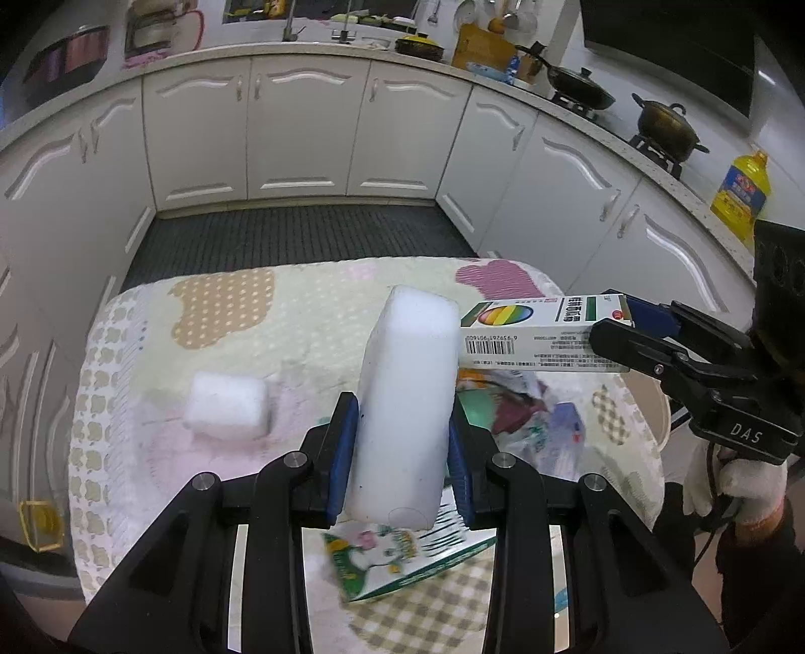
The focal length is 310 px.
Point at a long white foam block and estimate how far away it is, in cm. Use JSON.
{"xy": [405, 403], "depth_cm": 9.9}
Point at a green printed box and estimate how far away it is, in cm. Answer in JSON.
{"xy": [403, 559], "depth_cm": 13.7}
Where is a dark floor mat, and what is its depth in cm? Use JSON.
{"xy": [302, 237], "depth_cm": 116.5}
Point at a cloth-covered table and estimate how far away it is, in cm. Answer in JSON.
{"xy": [227, 322], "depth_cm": 25.4}
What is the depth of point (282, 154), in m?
1.08
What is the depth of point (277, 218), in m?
1.22
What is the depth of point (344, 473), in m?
0.08
